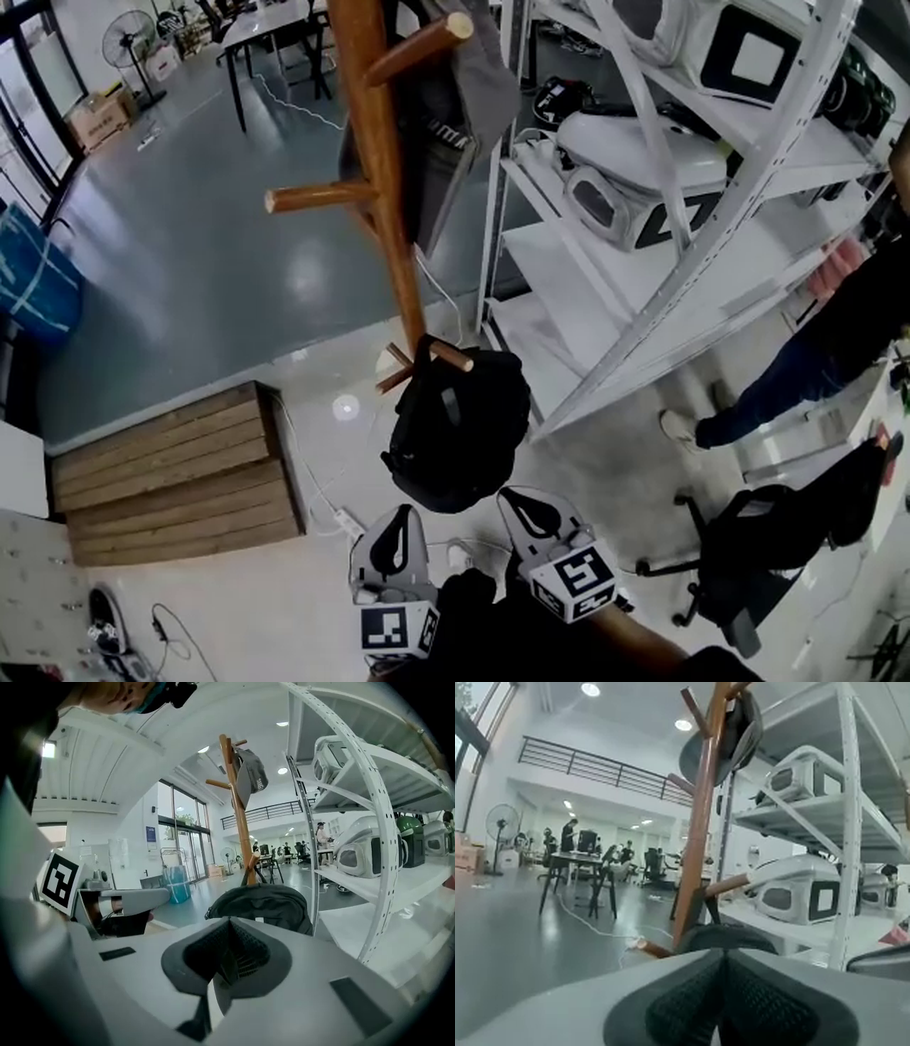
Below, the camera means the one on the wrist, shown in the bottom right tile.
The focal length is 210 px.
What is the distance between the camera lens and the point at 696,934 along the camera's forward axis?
288mm

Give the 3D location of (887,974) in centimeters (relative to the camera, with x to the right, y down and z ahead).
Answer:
(13.4, 8.1, 9.3)

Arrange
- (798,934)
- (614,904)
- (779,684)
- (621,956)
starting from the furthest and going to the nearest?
1. (614,904)
2. (621,956)
3. (779,684)
4. (798,934)

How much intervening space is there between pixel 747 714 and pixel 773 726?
610 mm

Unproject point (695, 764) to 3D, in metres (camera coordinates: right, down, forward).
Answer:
(0.019, -0.187, 0.369)

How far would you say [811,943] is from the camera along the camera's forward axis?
0.484m

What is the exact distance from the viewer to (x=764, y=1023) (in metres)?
0.068

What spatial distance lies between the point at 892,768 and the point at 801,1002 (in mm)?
1354

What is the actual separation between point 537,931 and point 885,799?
329.1 cm

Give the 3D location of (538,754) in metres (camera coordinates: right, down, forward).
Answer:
(-3.879, -2.736, 4.717)

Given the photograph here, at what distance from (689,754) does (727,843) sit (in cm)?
60.5

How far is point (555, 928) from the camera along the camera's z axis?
2135mm

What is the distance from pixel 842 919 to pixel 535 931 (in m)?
2.514

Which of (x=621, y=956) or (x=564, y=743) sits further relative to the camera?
(x=564, y=743)

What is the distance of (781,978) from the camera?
6.6 centimetres

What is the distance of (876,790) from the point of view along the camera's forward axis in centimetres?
97.5

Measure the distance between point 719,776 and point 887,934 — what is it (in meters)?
0.900

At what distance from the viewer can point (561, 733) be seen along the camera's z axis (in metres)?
4.859

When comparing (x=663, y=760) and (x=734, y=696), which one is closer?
(x=734, y=696)

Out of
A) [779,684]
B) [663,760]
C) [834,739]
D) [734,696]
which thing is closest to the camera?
[734,696]

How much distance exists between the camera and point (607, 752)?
541.7 cm

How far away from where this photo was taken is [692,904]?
0.321m

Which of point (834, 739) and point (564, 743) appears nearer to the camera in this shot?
point (834, 739)
